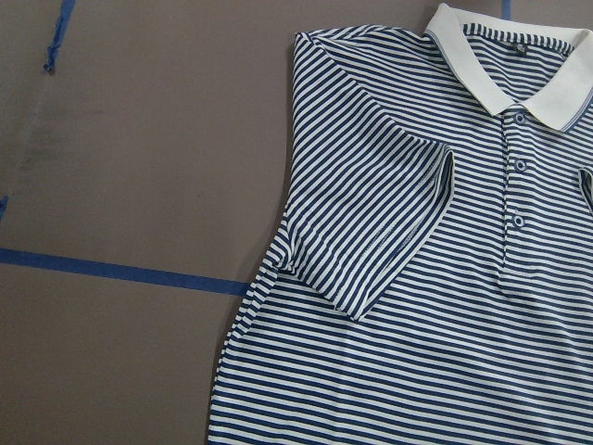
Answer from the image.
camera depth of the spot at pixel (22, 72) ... 334 millimeters.
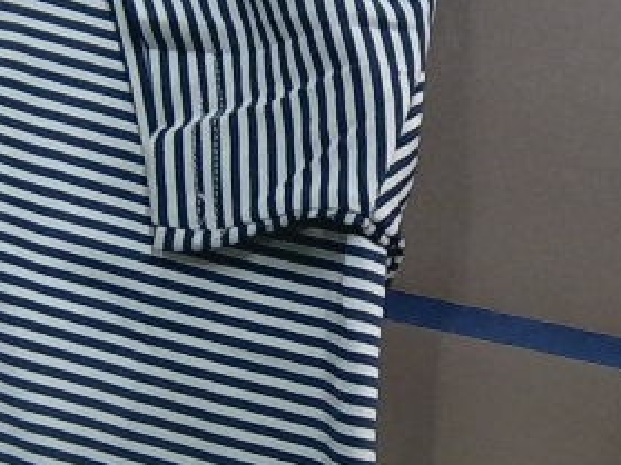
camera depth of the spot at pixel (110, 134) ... 349 millimeters.
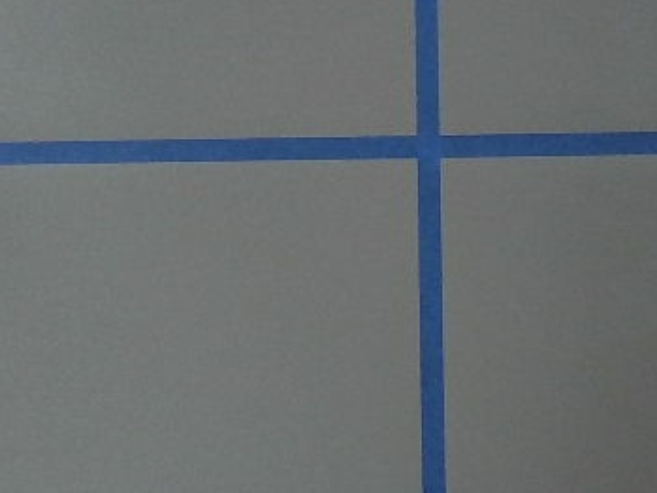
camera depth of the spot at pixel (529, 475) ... 371 millimeters.
